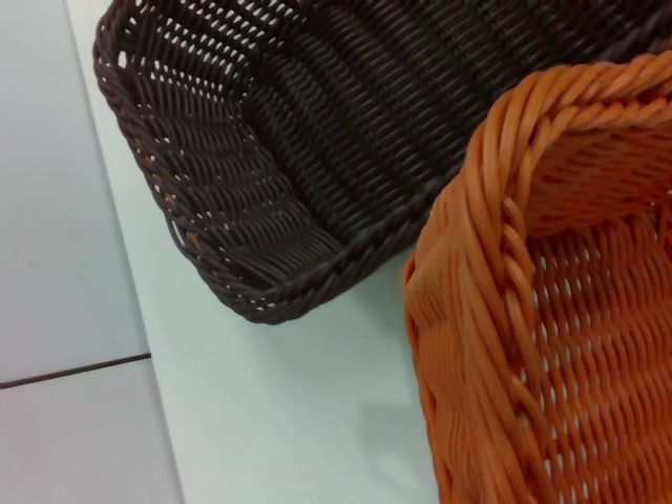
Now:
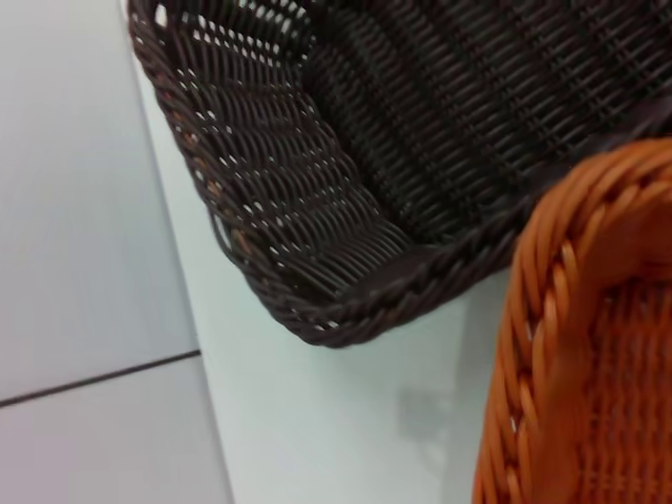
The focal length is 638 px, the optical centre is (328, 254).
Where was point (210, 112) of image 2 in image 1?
[166, 139]
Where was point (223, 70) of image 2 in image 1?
[175, 105]
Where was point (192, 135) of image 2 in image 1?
[151, 157]
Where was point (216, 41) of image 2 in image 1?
[170, 81]
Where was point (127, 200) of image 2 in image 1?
[84, 222]
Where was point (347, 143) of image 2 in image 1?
[282, 164]
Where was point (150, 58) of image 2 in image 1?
[114, 94]
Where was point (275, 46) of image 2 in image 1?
[219, 85]
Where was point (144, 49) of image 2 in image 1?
[108, 87]
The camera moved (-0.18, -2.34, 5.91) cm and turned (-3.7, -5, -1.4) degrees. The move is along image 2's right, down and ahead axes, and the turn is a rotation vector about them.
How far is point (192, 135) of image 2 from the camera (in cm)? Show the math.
In image 1: (151, 157)
Lens distortion: small
With the camera's turn undone = (151, 157) rotated by (3.7, 5, 1.4) degrees = (211, 113)
Disparity in y = 113 - 135 = -22 px
Pixels from centre = 113 - 254 = -141 px
Depth = (focal length * move down - pixels from centre * move ahead) / disparity = (638 * (-2.34) - (-141) * 5.91) / (-22) = (-1492.92 - (-833.31)) / (-22) = -659.61 / (-22) = 30.0 cm
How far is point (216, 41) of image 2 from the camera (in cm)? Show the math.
In image 1: (170, 81)
Lens distortion: small
With the camera's turn undone = (170, 81) rotated by (3.7, 5, 1.4) degrees = (230, 36)
Disparity in x = 230 - 216 = 14 px
Pixels from centre = 230 - 328 = -98 px
Depth = (focal length * move right - pixels from centre * move ahead) / disparity = (638 * (-0.18) - (-98) * 5.91) / 14 = (-114.84 - (-579.18)) / 14 = 464.34 / 14 = 33.2 cm
